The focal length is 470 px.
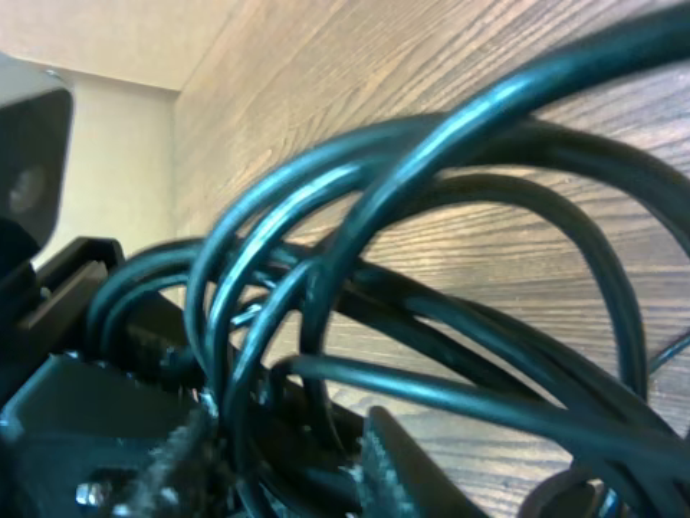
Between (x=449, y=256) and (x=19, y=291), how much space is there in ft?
0.93

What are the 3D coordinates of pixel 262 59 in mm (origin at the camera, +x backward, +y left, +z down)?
(-611, 111, -265)

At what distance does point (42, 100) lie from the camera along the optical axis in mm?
78

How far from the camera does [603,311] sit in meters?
0.26

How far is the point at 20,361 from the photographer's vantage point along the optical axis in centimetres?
9.5

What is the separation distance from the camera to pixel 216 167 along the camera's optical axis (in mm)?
761

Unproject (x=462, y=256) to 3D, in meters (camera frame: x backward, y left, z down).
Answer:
(-0.337, -0.081, -0.002)

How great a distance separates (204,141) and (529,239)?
0.66 metres

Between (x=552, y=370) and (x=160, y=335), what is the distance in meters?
0.09

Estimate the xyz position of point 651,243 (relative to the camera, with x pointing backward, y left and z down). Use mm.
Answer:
(-241, -149, -7)

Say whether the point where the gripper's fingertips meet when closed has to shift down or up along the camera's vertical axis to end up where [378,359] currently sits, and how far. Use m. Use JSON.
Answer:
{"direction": "down", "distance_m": 0.053}

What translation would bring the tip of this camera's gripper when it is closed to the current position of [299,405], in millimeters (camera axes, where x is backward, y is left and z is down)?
(-18, 2, 1)

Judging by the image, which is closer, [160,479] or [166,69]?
[160,479]

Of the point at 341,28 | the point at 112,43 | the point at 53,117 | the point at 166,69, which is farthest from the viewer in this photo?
the point at 166,69

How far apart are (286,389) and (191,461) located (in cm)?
4.5

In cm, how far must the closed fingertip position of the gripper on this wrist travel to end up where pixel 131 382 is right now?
3.9

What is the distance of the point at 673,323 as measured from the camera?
0.23 metres

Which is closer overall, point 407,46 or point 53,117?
point 53,117

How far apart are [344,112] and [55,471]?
0.41 metres

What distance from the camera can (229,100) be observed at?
2.335 feet

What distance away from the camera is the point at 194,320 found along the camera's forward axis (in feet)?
0.33

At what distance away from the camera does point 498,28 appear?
0.31 meters

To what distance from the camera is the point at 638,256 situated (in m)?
0.25

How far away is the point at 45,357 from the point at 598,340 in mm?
260

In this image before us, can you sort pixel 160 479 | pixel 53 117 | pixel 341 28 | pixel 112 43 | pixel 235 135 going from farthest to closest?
pixel 112 43
pixel 235 135
pixel 341 28
pixel 53 117
pixel 160 479

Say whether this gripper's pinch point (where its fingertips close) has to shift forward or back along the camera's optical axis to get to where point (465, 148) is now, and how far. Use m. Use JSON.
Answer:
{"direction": "back", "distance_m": 0.024}
